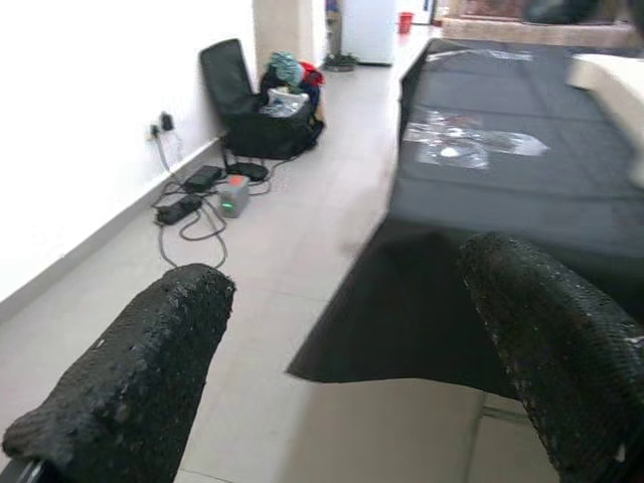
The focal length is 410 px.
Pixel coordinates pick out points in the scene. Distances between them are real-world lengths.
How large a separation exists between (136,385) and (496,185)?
1.151ft

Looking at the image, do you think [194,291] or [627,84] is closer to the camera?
[194,291]

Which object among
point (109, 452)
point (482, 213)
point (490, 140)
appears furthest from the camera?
point (490, 140)

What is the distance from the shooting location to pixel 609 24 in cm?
111.9

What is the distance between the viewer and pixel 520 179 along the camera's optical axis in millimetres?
363

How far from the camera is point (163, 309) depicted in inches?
2.87

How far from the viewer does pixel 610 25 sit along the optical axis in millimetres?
1109

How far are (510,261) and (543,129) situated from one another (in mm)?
456

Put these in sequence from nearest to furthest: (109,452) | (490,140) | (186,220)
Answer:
(109,452) < (490,140) < (186,220)

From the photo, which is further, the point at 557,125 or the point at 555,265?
the point at 557,125

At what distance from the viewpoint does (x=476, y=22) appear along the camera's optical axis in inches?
46.21

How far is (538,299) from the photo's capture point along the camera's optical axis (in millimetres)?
74

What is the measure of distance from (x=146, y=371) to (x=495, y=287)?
0.225 feet

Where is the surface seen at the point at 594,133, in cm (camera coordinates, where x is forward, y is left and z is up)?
(45.4, -30.5, 12.1)

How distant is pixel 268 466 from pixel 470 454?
403 millimetres

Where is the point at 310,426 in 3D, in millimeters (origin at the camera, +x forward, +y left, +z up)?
(865, 24, -393)

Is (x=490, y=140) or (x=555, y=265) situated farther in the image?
(x=490, y=140)

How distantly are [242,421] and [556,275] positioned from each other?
0.905 meters

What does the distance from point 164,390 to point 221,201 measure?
146.6 centimetres

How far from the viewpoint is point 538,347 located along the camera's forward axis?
0.072 meters

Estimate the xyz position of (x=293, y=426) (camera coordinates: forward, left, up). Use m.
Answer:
(0.864, 0.060, -0.392)

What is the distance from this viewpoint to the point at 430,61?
30.51 inches

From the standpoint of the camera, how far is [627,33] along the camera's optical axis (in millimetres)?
1079
